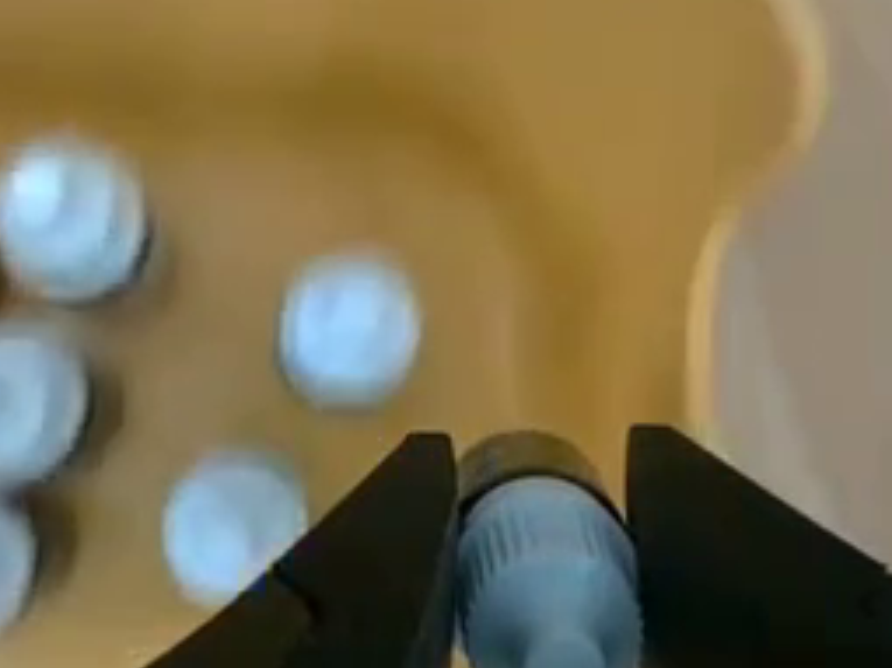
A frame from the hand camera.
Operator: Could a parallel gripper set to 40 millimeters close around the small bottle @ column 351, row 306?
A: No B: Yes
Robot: B
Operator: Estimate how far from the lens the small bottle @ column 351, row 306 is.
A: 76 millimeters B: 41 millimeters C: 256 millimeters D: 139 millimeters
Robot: D
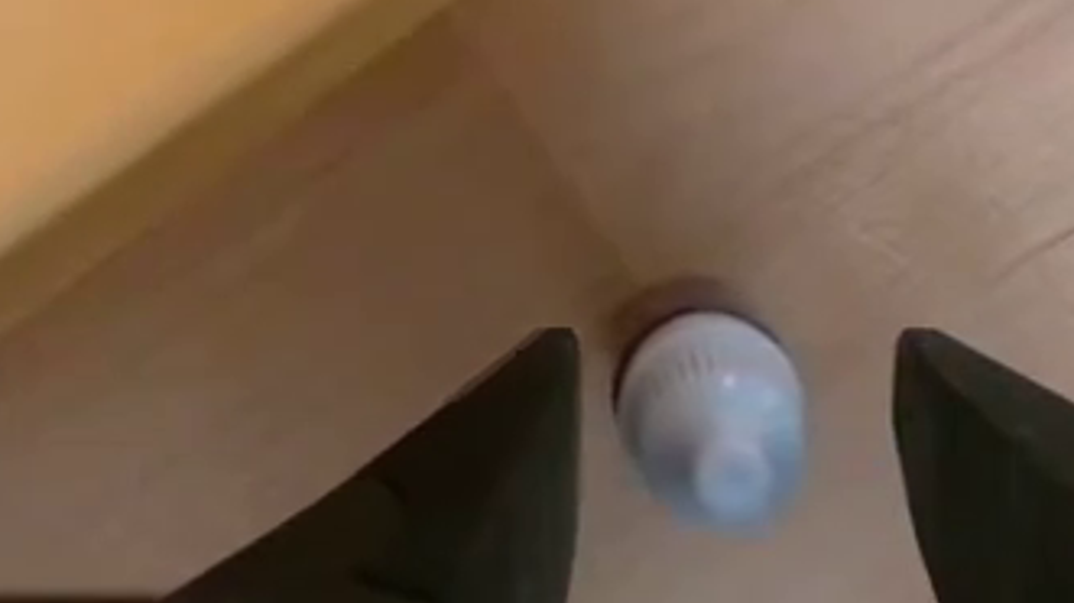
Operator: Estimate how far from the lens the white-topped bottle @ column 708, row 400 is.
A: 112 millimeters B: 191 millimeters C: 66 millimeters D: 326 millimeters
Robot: A
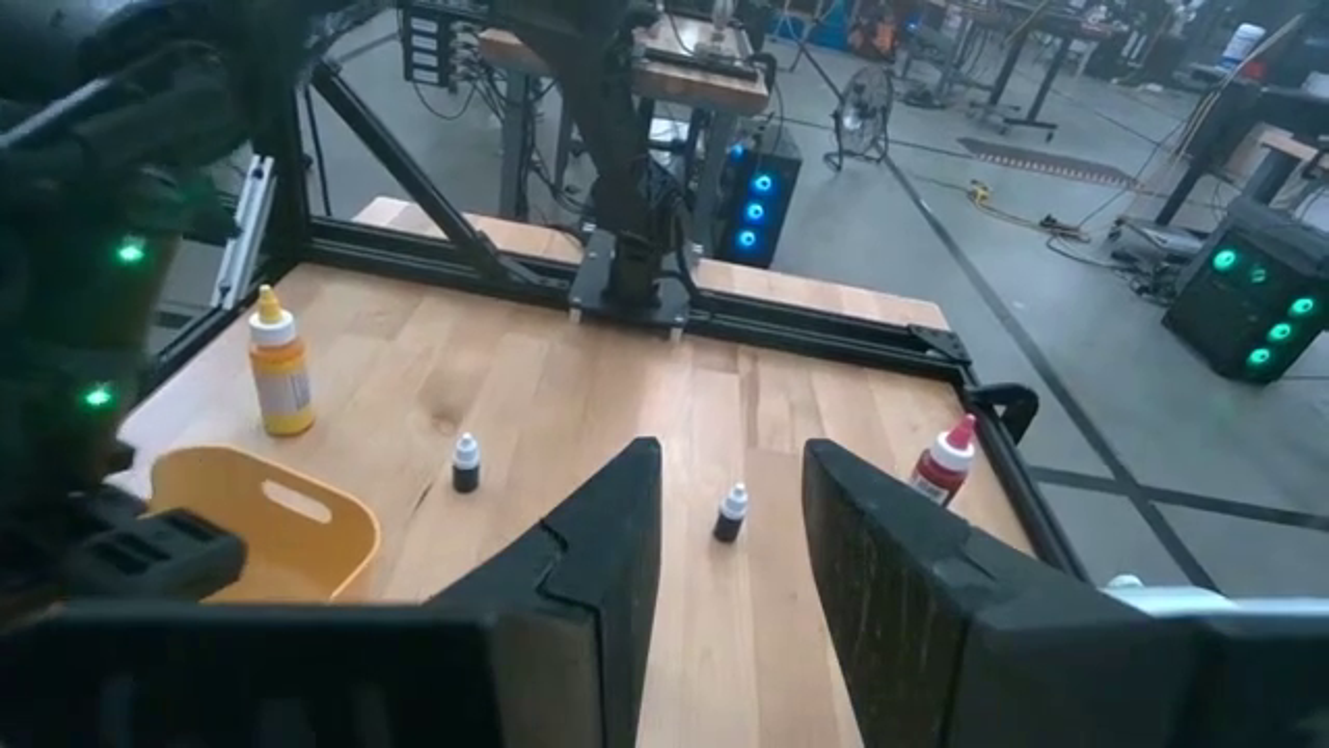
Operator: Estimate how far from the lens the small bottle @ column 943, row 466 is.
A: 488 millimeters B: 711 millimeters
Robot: A
